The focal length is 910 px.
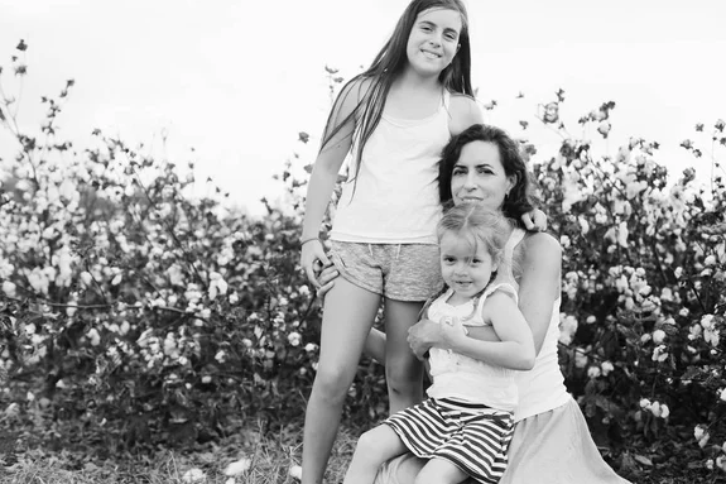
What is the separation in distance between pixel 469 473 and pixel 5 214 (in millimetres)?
3761

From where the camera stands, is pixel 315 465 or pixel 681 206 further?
pixel 681 206

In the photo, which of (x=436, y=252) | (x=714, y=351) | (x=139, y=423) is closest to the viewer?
(x=436, y=252)

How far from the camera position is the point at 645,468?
3.89 meters

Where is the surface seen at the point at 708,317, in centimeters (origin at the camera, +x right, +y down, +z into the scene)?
(132, 29, 349)

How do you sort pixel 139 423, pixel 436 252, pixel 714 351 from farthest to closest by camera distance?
pixel 139 423 > pixel 714 351 > pixel 436 252

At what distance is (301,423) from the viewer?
4.23 metres

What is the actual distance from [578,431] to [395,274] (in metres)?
0.73

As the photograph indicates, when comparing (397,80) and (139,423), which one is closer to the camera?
(397,80)

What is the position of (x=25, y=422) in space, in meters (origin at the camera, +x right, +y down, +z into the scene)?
(-1.74, 0.93, 4.71)

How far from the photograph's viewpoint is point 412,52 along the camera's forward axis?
294cm

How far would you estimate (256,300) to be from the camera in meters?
4.54

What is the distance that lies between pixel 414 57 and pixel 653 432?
6.90 feet

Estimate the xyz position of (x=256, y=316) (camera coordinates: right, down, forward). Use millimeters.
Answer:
(-474, 333, 4088)

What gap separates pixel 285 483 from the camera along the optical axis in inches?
138

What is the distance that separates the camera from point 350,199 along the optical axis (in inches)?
117

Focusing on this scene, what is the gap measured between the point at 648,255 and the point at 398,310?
178cm

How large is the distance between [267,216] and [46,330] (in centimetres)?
124

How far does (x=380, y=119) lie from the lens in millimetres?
2945

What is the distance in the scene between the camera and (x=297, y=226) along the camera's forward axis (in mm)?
4564

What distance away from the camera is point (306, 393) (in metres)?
4.32

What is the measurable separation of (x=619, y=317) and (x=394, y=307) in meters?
1.31

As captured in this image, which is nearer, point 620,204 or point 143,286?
point 620,204
